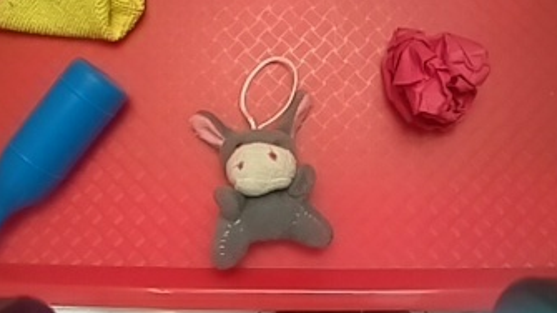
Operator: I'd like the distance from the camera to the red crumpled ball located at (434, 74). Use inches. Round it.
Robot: 11 in
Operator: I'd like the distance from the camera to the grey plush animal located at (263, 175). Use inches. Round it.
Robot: 11 in
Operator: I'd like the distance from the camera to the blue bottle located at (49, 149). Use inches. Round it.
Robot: 11 in
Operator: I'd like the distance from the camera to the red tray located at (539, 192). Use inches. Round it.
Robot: 12 in
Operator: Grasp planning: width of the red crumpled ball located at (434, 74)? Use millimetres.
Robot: 52 mm
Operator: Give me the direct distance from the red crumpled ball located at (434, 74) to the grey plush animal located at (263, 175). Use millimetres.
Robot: 103 mm
